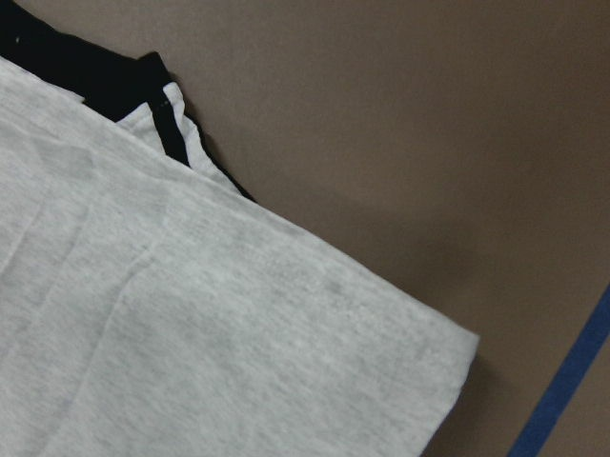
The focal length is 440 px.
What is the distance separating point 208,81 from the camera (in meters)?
0.227

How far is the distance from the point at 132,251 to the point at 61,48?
0.122m

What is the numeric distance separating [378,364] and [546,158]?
0.393 feet

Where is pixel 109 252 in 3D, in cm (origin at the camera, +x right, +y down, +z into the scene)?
(-9.7, 1.3, 21.6)

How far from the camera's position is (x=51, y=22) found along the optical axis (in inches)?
9.58

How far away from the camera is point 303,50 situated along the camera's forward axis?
8.69 inches

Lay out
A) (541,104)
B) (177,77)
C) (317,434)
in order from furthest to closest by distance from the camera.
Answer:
(177,77) → (541,104) → (317,434)

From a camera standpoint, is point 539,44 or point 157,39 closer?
point 539,44

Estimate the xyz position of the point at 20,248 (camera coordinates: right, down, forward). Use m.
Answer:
(-0.147, 0.011, 0.227)

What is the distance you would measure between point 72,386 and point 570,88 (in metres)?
0.274

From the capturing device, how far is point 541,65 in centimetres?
20.7

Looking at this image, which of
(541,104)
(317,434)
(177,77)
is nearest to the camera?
(317,434)

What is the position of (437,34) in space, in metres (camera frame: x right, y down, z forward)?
(0.064, -0.094, 0.215)

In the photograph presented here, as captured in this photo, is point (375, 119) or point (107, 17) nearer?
point (375, 119)

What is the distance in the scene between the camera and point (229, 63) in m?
0.226

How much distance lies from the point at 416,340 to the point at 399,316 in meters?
0.011

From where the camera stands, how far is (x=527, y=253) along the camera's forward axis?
195mm

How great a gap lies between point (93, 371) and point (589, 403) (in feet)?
0.727

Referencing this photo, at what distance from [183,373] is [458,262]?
0.135m

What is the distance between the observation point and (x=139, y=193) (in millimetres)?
215

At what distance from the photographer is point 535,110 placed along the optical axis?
0.204 metres

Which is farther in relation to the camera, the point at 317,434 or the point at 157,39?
the point at 157,39

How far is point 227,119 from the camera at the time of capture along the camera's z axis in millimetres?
223
